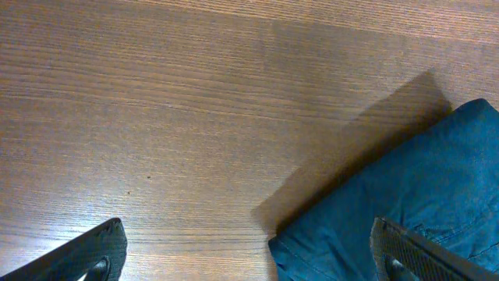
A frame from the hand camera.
[INFO] finger-to-fabric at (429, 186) gap: 24.3 cm
